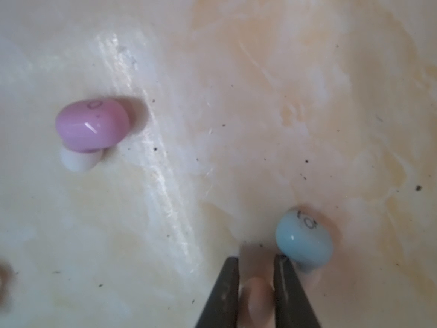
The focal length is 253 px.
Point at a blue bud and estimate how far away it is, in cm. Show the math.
Pixel: (305, 236)
Edges: (287, 257), (319, 223)
Size in pixels = sqrt((319 - 287)^2 + (257 - 223)^2) = 47 px
True size: about 1.6 cm
Depth = focal length * true size / size in pixels = 253 * 1.6 / 47 = 8.6 cm
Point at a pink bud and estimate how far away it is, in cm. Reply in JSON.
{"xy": [256, 301], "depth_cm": 9.0}
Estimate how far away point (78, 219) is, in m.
0.099
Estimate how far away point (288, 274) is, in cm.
8.3
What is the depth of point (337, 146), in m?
0.095
